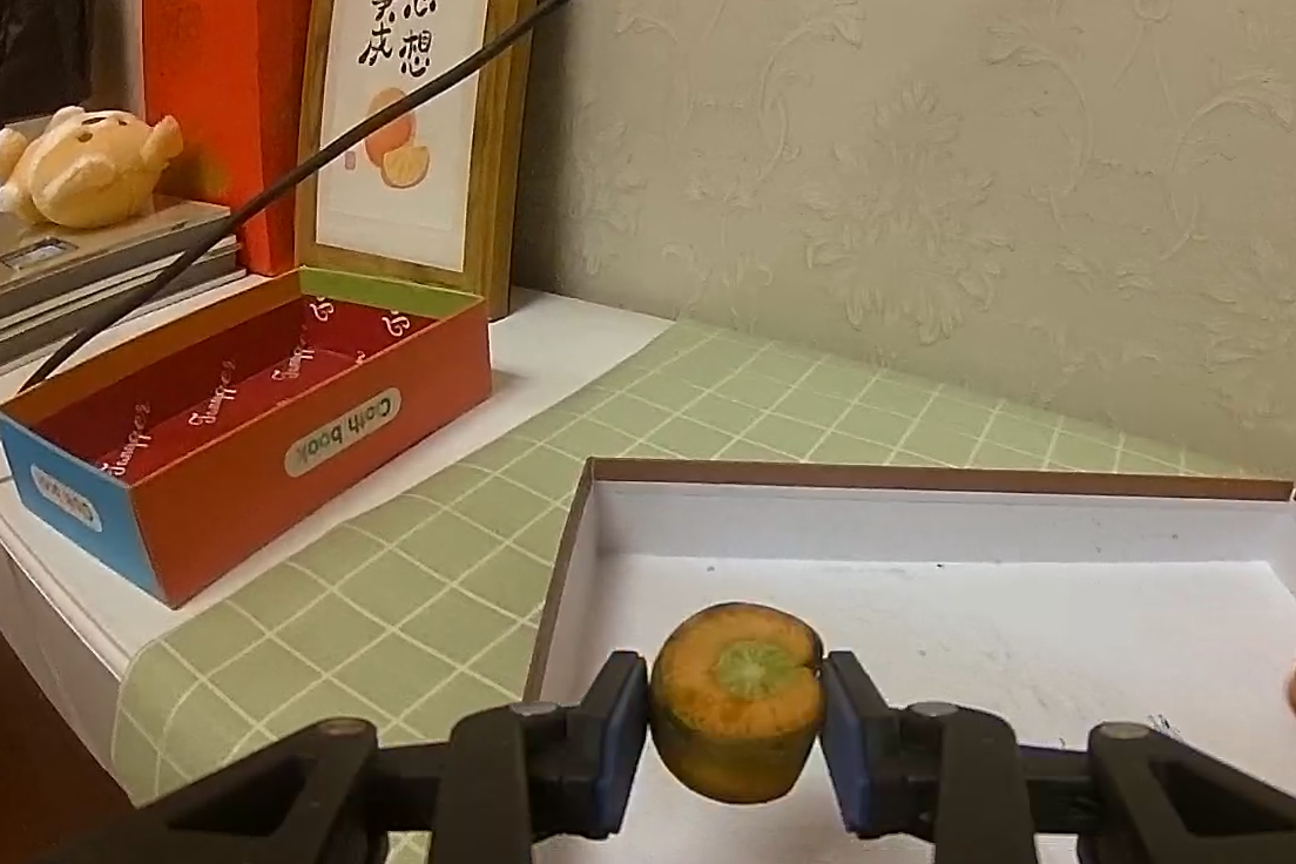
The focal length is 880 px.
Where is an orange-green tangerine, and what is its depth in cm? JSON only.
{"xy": [738, 700], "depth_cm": 14.0}
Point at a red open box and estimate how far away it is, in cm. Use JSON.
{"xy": [288, 419], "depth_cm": 34.7}
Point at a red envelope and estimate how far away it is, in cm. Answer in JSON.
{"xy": [223, 55], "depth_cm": 61.8}
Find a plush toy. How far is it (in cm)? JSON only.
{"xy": [82, 161], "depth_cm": 57.4}
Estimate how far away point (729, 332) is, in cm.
57.1
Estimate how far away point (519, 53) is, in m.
0.534
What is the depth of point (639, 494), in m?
0.349
